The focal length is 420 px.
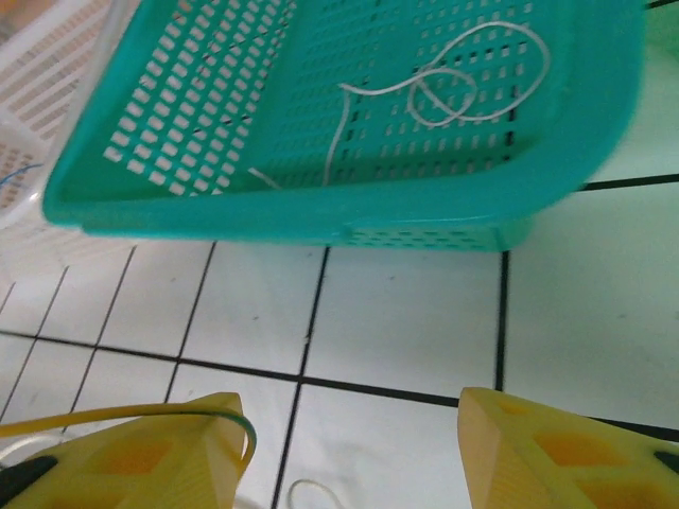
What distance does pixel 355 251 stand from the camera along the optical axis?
0.235 meters

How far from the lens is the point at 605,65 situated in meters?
0.089

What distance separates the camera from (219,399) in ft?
0.279

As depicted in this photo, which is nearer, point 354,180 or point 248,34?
point 354,180

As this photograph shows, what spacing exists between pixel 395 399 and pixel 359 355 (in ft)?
0.094

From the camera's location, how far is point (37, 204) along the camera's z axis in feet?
0.768

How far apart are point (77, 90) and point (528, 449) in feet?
1.003

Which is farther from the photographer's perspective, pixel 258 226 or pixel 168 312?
pixel 168 312

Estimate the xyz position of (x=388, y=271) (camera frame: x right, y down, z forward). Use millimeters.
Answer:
(26, 7, 220)

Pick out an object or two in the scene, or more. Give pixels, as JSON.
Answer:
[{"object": "white cable", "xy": [446, 86]}]

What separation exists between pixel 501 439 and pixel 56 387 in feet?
1.213

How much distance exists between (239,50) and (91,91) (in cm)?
10.4

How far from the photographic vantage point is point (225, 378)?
0.811 ft

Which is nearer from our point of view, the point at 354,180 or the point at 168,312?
the point at 354,180

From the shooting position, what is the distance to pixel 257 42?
31.3cm

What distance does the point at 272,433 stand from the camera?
0.711 feet

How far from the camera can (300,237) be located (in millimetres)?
120

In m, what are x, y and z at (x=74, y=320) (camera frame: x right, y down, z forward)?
(-0.227, 0.053, 0.356)
